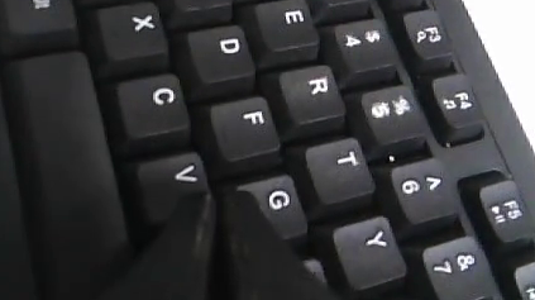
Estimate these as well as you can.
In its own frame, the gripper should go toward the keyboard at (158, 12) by 0.013 meters to the left and 0.040 meters up.
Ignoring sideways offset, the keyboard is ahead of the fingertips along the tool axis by 0.046 meters.
